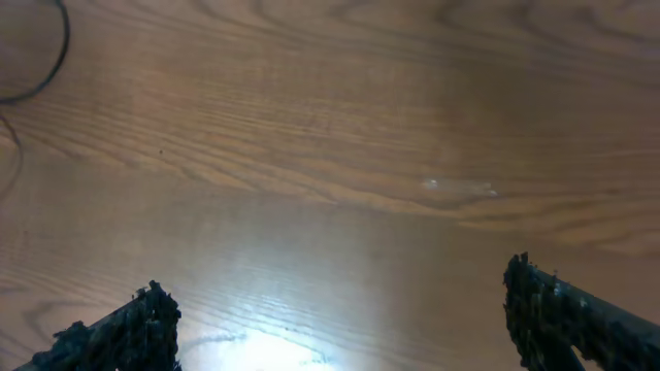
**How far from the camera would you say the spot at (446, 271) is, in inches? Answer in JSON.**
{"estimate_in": 15.5}

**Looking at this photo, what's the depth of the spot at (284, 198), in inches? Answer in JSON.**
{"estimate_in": 16.5}

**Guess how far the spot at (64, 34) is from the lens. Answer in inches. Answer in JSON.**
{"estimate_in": 18.5}

